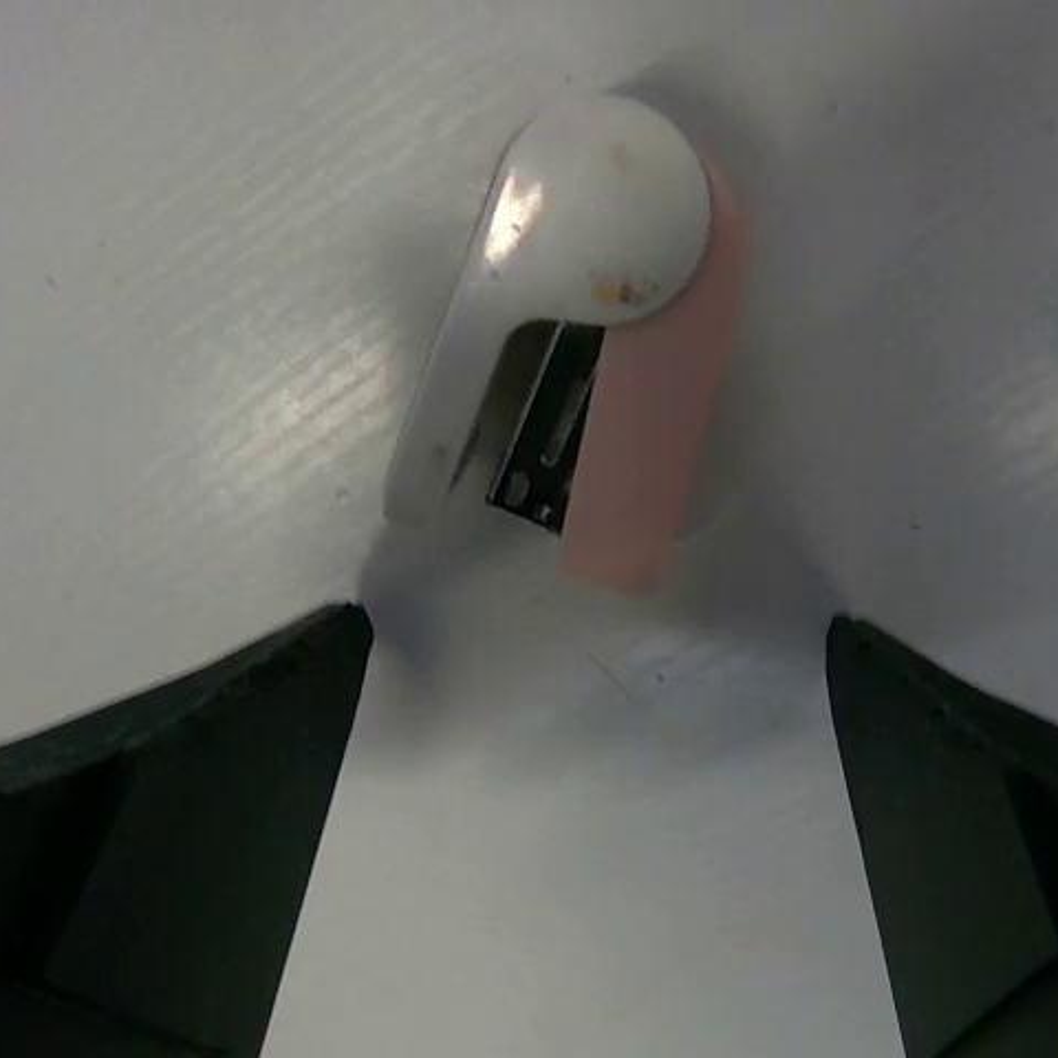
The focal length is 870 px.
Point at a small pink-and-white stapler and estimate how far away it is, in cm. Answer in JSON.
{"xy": [580, 373], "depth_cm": 11.6}
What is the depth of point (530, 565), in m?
0.15
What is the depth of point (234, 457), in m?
0.14
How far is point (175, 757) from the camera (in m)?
0.09
